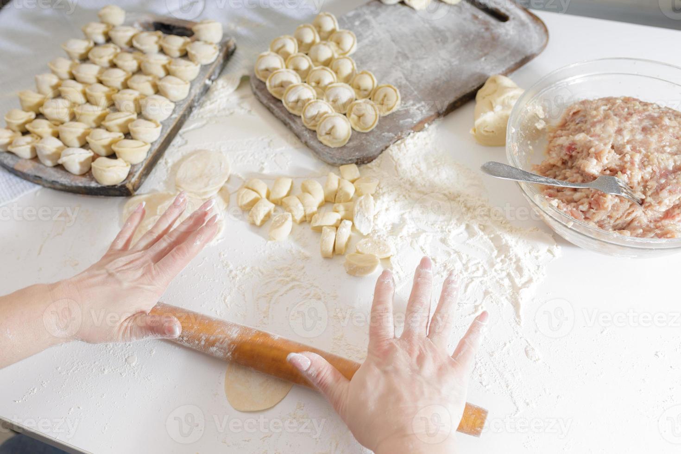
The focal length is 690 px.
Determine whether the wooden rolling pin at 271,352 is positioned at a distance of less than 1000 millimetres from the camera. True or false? true
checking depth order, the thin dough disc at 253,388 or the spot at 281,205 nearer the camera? Going with the thin dough disc at 253,388.
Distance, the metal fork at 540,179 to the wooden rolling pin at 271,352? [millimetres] It's about 357 millimetres.
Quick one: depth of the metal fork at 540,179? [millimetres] 786 millimetres, roughly.
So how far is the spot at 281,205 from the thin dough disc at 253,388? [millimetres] approx 252 millimetres
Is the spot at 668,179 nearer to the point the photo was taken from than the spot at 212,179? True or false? true
